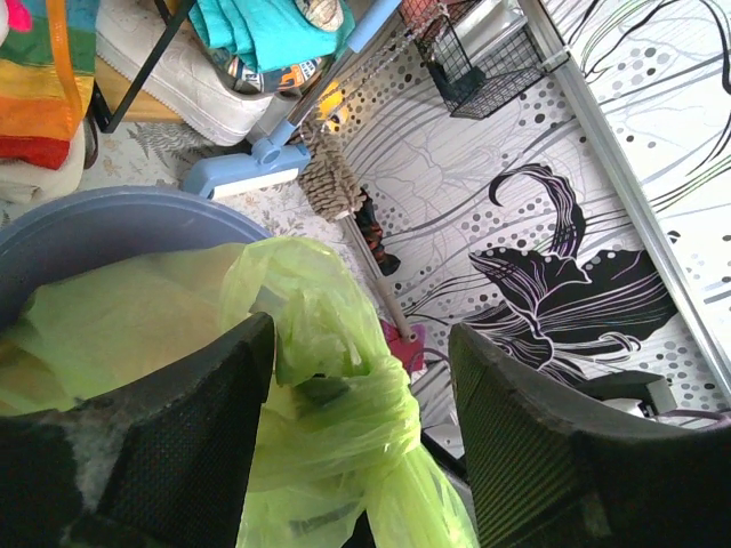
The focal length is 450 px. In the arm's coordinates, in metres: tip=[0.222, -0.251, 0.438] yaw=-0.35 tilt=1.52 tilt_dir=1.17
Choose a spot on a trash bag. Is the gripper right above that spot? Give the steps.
Trash bag: pixel (338, 453)
Going straight down, the gripper lands at: (342, 334)
Error right in the image ≈ 0.005 m
Error up in the image ≈ -0.039 m
Image right, in the arm's axes = (cos(yaw), sin(yaw)) = (cos(-0.35), sin(-0.35)) = (0.939, -0.343)
Image up, in the arm's axes = (-sin(yaw), cos(yaw)) = (0.343, 0.939)
Move = error right × image right + error up × image up = 0.005 × (0.939, -0.343) + (-0.039) × (0.343, 0.939) = (-0.009, -0.038) m
Target = tip + move = (0.222, -0.251) + (-0.009, -0.038) = (0.213, -0.289) m
Distance to move = √((-0.009)² + (-0.038)²) = 0.039 m
Lined up (within 0.02 m)? 0.039 ≥ 0.02, so no
